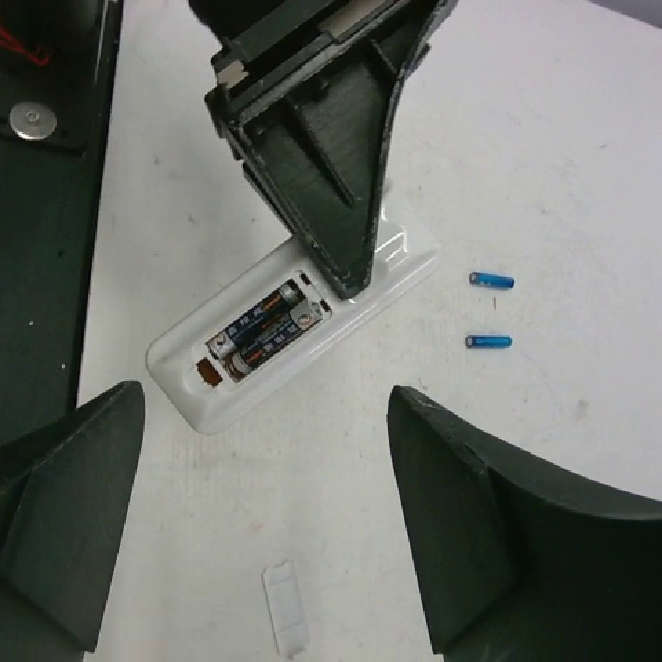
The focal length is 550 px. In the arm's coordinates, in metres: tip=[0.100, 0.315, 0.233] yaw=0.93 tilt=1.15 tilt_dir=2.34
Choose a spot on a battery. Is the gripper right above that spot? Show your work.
Battery: at (284, 297)
Where the gripper would land: (198, 421)
Gap right in the picture ≈ 0.028 m
Gap up in the picture ≈ 0.050 m
Picture right, in the arm's axes = (cos(yaw), sin(yaw)) = (cos(0.93), sin(0.93)) = (0.598, 0.802)
Picture up, in the arm's axes = (-sin(yaw), cos(yaw)) = (-0.802, 0.598)
Move = gap right × picture right + gap up × picture up = 0.028 × (0.598, 0.802) + 0.050 × (-0.802, 0.598) = (-0.023, 0.052) m
Goal = tip + move = (0.100, 0.315) + (-0.023, 0.052) = (0.077, 0.367) m
Length of the move = √((-0.023)² + 0.052²) = 0.057 m
Lined up (within 0.02 m)? 0.057 ≥ 0.02, so no
